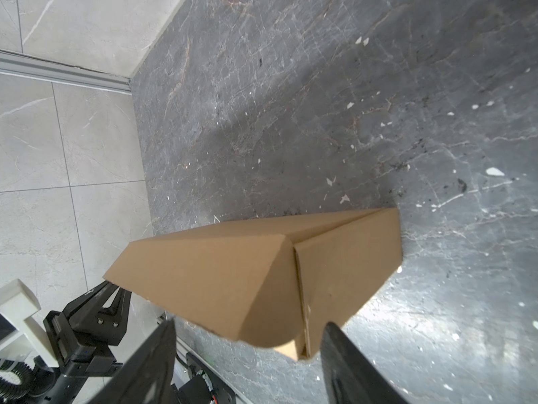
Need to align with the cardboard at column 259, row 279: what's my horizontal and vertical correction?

0.3 cm right, 1.4 cm up

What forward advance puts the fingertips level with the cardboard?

1.3 cm

